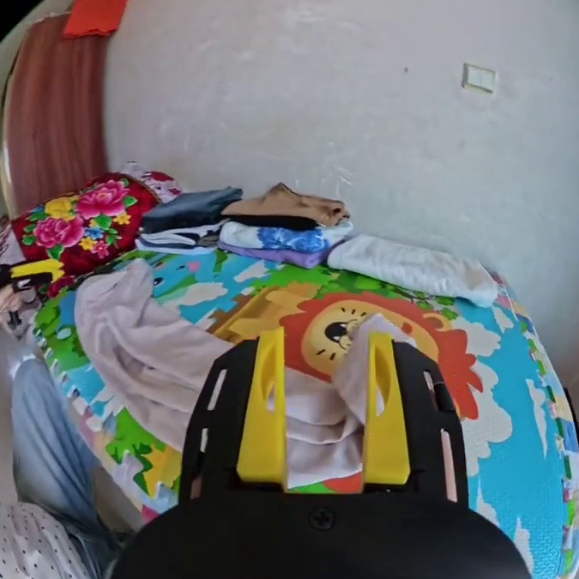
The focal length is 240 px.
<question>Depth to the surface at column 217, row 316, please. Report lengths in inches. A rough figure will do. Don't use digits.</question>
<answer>twenty-three inches</answer>
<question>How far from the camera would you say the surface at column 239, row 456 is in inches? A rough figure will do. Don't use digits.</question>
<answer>two inches</answer>
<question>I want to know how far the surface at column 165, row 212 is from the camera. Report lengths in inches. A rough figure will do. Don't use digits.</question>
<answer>thirty-seven inches</answer>
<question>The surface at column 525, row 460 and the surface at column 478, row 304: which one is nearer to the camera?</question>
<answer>the surface at column 525, row 460</answer>
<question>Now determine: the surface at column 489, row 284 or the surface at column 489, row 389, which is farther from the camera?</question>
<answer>the surface at column 489, row 284</answer>
